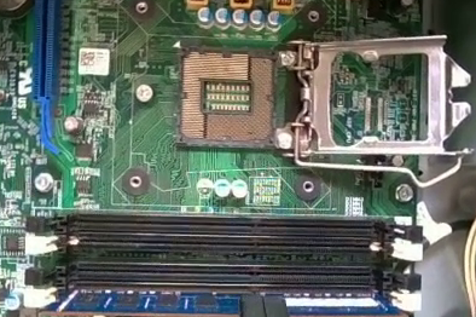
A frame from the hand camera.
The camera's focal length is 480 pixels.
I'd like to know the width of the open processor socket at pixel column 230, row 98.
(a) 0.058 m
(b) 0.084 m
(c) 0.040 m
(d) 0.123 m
(c) 0.040 m
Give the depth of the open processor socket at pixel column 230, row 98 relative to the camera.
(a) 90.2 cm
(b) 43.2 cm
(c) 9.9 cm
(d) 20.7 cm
(d) 20.7 cm
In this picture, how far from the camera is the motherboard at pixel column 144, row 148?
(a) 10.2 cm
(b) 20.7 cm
(b) 20.7 cm
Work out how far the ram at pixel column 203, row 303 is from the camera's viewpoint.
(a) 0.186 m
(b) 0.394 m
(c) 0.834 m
(a) 0.186 m
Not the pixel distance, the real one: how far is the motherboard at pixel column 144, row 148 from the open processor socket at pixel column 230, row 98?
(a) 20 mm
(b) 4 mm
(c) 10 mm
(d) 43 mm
(d) 43 mm
